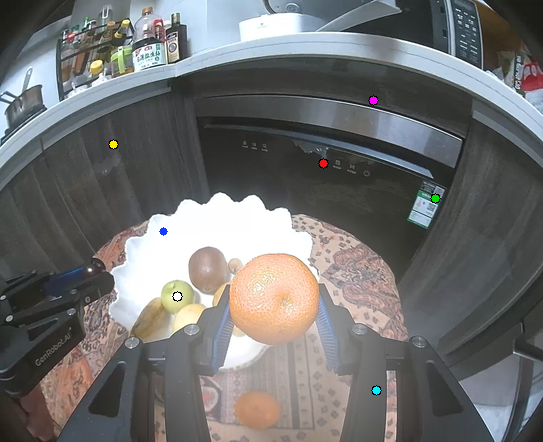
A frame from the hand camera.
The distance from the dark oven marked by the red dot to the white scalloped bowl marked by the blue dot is 310 mm.
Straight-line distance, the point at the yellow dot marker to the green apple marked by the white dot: 404 mm.
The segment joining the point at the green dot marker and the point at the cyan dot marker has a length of 346 mm.
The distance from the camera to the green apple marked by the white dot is 234 mm.
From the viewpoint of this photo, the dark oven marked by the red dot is 369 mm away.
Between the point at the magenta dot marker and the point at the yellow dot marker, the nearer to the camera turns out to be the point at the magenta dot marker.
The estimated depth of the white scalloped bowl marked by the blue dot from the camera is 320 mm.
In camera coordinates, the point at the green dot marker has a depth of 269 mm.
